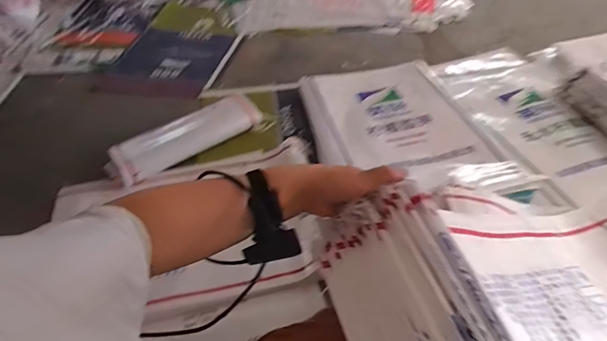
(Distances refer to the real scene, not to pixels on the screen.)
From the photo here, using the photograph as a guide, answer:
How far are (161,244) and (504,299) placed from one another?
1.521 ft

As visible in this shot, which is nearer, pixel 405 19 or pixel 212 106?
pixel 212 106

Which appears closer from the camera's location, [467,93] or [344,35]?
[467,93]

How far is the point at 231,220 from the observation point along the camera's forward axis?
19.24 inches

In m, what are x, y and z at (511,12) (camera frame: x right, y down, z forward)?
(1.065, -0.809, 2.191)

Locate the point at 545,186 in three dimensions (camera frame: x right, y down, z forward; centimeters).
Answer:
(68.7, 4.5, 121.2)

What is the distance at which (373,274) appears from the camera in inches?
23.91

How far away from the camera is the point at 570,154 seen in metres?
1.386

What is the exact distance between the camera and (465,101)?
1593 millimetres

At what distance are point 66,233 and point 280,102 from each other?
1.319 m

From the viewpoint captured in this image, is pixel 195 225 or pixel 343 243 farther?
pixel 343 243

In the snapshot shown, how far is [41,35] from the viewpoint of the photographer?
7.959ft

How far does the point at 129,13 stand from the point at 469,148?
207.3cm

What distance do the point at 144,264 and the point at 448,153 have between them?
1.129 metres

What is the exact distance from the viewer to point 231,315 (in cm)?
107.1

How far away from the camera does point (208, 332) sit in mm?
1044

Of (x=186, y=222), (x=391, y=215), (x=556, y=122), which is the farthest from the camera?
(x=556, y=122)

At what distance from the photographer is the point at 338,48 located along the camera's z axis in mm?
1916

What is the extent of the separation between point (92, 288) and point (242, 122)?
1.210 meters

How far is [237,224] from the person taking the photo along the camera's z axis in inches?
19.57

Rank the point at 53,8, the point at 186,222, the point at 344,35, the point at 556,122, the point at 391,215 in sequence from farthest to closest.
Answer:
the point at 53,8 → the point at 344,35 → the point at 556,122 → the point at 391,215 → the point at 186,222

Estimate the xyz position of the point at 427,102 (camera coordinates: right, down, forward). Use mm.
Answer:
(450, -246, 1551)

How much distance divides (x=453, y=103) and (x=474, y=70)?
360 millimetres
